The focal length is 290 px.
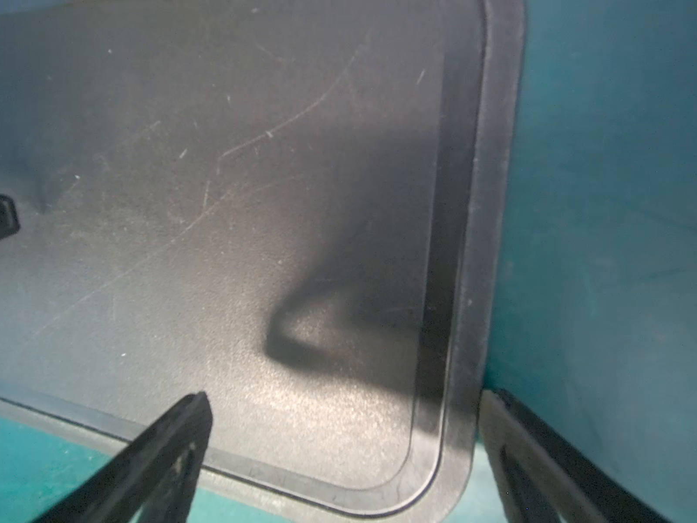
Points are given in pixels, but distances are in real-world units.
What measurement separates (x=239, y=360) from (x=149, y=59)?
11.2 cm

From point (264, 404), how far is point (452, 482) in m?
0.072

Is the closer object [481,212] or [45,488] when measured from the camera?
[481,212]

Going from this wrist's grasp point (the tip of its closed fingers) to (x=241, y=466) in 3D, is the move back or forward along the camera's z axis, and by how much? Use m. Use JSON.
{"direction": "forward", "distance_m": 0.027}

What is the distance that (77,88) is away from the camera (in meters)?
0.113

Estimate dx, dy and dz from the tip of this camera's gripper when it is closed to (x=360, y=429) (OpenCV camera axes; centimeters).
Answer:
(0.4, 0.8, 1.2)

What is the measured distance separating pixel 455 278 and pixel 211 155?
94 mm

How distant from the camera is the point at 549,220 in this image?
0.283ft

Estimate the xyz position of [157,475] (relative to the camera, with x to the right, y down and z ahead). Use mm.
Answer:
(-48, 50, 72)

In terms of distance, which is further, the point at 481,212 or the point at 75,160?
the point at 75,160

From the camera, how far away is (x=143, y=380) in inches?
5.03

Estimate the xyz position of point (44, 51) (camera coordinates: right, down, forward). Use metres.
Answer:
(-0.127, -0.082, 0.115)

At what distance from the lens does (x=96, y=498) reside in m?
0.057

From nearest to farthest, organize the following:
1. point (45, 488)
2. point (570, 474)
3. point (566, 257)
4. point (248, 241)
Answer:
point (570, 474)
point (566, 257)
point (248, 241)
point (45, 488)

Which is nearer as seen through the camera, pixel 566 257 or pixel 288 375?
pixel 566 257

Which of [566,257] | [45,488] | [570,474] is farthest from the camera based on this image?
[45,488]

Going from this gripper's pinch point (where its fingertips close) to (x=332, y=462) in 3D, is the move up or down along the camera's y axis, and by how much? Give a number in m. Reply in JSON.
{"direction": "down", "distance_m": 0.022}

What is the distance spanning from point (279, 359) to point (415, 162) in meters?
0.082

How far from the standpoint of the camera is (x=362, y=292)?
0.101m

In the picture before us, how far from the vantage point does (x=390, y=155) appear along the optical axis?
3.64 inches

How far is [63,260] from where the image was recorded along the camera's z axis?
5.04 inches

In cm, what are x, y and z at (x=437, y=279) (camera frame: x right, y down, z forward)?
(2.8, 0.5, 9.5)

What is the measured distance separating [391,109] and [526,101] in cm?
3.7

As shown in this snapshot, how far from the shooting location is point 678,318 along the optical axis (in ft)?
0.273

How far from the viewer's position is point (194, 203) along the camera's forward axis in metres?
0.110

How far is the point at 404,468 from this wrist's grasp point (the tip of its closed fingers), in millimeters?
29

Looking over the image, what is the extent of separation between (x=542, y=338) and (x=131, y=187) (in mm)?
156
